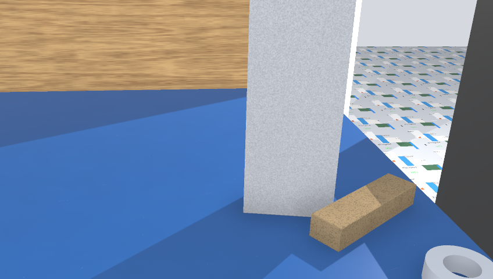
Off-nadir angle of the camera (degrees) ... 68°
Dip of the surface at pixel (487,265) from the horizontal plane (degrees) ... 0°
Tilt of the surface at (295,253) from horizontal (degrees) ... 0°
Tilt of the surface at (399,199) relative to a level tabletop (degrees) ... 90°
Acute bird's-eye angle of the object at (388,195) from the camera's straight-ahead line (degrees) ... 46°
